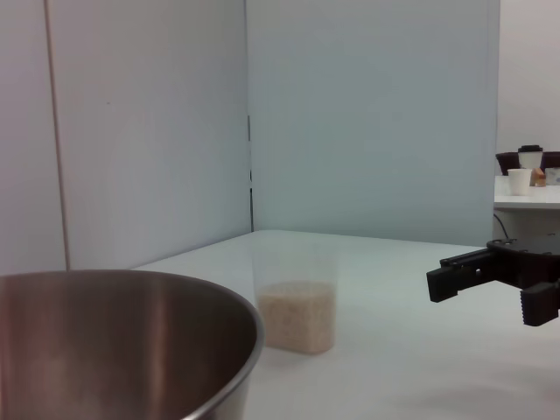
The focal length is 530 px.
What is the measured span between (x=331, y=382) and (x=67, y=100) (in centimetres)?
42.8

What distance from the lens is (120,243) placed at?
2.187 ft

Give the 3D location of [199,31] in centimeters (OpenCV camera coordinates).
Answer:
(-10.9, -26.6, 78.7)

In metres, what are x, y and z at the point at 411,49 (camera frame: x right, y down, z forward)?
(0.207, -0.246, 0.810)

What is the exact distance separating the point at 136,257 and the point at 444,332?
40.8 centimetres

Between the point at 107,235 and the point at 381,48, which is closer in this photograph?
the point at 107,235

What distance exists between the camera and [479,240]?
80.8 cm

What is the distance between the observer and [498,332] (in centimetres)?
43.0

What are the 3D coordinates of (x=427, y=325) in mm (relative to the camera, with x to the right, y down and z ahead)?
(129, 95, 452)

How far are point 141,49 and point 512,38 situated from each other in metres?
1.744

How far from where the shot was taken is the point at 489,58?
76.9 centimetres

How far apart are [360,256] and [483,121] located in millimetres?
283

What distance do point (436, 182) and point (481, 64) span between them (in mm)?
181

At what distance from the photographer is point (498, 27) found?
759 mm

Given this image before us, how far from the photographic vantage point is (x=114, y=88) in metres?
0.649

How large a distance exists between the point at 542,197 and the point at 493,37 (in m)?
0.869

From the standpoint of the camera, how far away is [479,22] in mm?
771

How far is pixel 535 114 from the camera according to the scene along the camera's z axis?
2.003 metres

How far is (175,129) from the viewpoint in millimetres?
748

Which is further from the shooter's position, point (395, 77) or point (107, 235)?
point (395, 77)

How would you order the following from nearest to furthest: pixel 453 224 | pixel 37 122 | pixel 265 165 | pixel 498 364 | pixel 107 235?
pixel 498 364, pixel 37 122, pixel 107 235, pixel 453 224, pixel 265 165

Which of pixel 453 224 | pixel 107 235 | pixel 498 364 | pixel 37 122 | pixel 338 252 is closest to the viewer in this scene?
pixel 498 364

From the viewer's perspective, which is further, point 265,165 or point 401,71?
point 265,165
